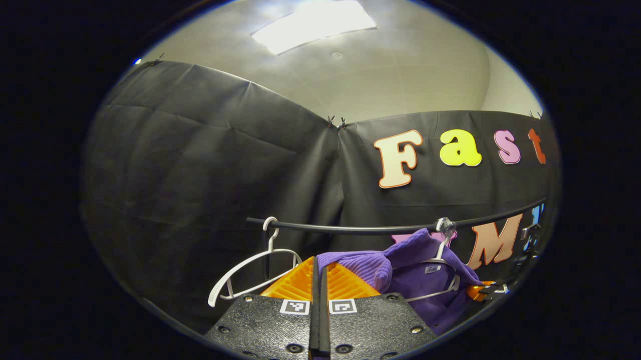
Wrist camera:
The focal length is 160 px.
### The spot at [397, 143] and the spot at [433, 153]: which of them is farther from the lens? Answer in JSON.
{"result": "spot at [397, 143]"}

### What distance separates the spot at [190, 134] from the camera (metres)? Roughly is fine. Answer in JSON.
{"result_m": 0.38}

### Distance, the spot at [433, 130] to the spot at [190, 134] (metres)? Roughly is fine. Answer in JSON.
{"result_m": 1.07}

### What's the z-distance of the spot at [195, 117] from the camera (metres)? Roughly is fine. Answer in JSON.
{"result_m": 0.39}

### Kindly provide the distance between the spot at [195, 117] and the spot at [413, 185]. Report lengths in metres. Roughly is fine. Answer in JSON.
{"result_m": 0.95}

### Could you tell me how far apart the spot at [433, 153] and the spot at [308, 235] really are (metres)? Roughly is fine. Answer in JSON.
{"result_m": 0.74}

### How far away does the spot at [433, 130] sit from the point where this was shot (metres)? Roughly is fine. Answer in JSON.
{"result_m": 0.65}

